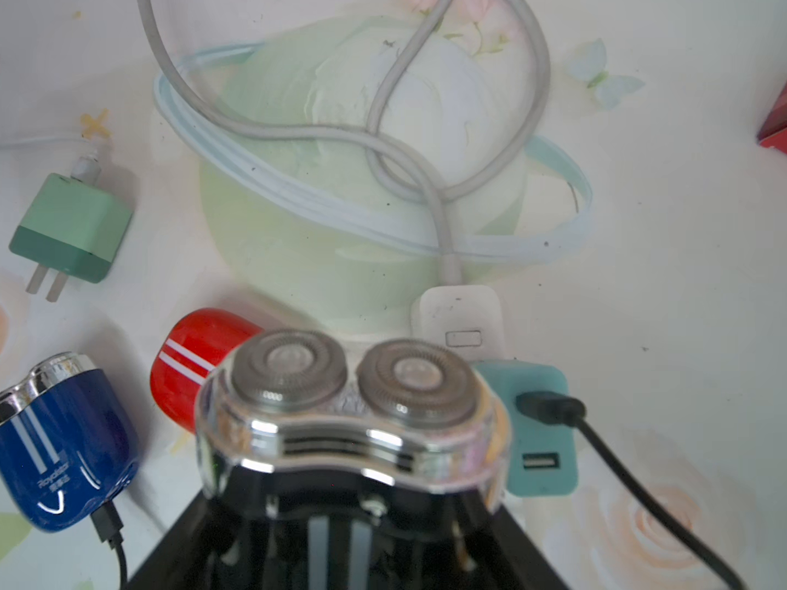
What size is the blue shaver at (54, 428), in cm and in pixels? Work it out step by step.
Real size: about 6.7 cm
Endpoints: (26, 377), (98, 507)
Apparent size = sqrt((98 - 26)^2 + (507 - 377)^2) = 149 px
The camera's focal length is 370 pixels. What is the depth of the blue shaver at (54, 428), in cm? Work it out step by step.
Distance from the camera = focal length * real size / apparent size = 370 * 6.7 / 149 = 16.6 cm
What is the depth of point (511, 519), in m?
0.061
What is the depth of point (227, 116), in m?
0.233
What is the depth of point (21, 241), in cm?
19.3
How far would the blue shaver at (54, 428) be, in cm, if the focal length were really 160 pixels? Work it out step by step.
Distance from the camera = focal length * real size / apparent size = 160 * 6.7 / 149 = 7.2 cm
